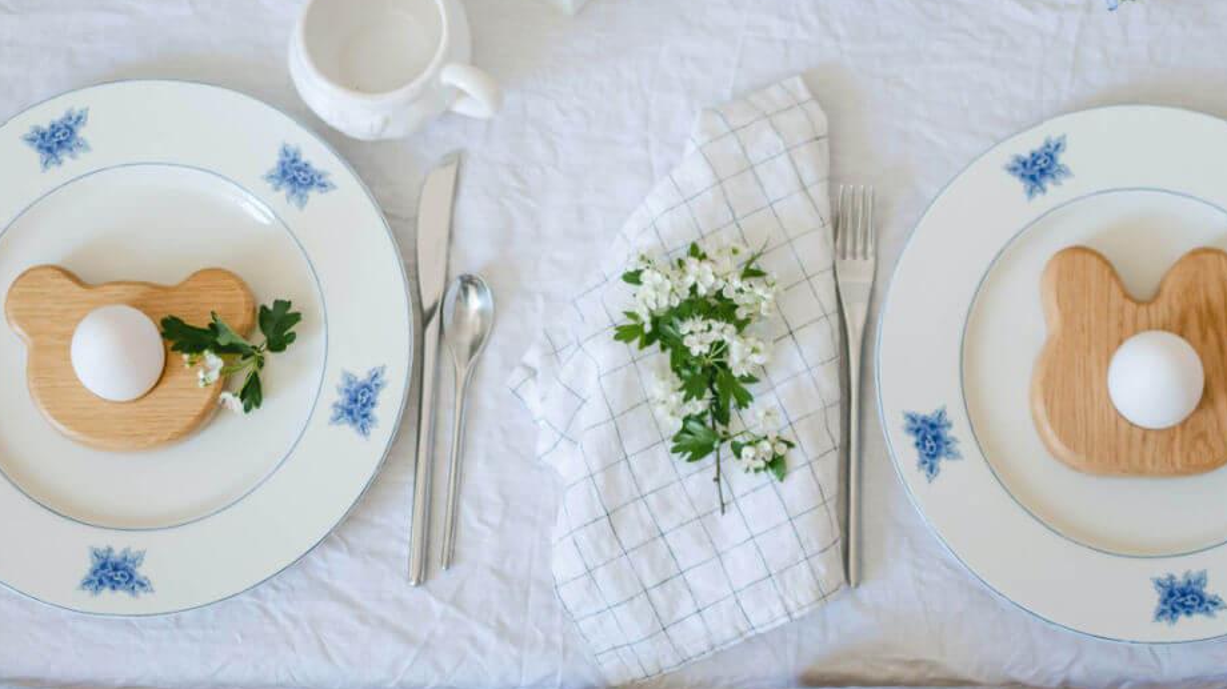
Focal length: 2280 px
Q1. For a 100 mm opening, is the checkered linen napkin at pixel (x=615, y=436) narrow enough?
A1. No.

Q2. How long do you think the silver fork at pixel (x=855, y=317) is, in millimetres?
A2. ~199 mm.

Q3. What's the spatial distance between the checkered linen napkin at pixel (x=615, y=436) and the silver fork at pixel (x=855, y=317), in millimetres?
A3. ~134 mm.

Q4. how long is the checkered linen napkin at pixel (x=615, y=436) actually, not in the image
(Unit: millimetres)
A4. ~293 mm.

